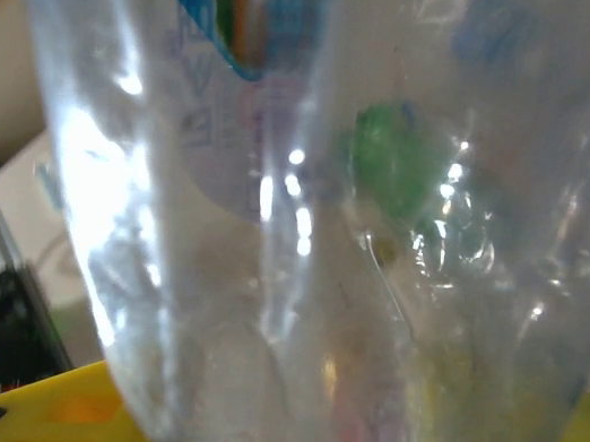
Between point (55, 270) and point (140, 381), the more distant from the lens is point (55, 270).
The camera sees point (105, 426) at a depth of 0.062 meters.
From point (3, 9) to point (60, 237) it is 0.281 meters.
